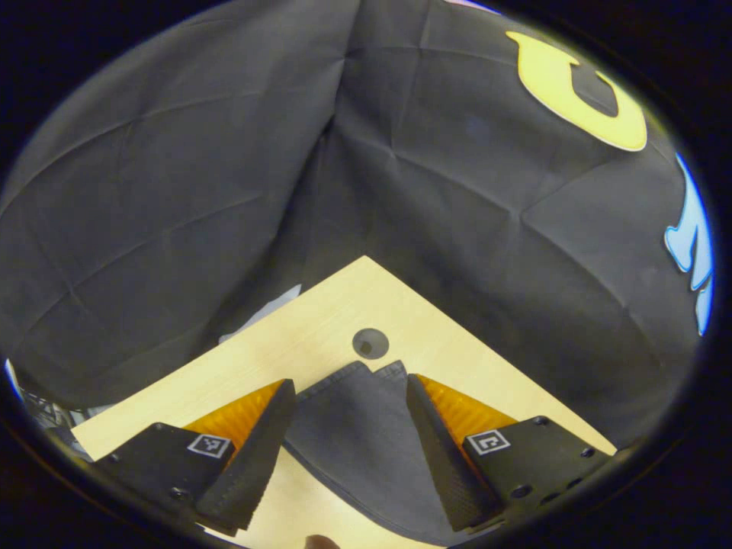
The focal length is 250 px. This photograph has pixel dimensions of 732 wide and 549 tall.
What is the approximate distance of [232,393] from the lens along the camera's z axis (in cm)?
26.4

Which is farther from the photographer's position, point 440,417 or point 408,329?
point 408,329

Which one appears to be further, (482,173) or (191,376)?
(482,173)

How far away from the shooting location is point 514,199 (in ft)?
1.198

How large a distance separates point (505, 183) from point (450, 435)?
0.449m

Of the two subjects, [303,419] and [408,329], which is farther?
[408,329]

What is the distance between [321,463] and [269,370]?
17.0 cm

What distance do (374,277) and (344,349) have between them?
6.72 inches

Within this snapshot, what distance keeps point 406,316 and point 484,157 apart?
0.363 meters

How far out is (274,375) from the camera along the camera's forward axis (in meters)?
0.299

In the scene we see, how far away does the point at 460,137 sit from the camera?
0.376 metres

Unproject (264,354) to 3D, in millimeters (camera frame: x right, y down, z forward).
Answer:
(-146, 134, 317)

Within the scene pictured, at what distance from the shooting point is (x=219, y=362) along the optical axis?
290 millimetres

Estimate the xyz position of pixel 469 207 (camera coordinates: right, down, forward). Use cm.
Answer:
(20.8, -15.0, 44.1)

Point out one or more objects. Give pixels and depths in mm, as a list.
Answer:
- jeans (361, 439): 257 mm
- pale wooden table (327, 320): 380 mm

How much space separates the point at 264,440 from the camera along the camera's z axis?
7.4 centimetres

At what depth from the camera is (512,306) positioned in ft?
1.485

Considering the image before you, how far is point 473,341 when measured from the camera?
1.308 ft
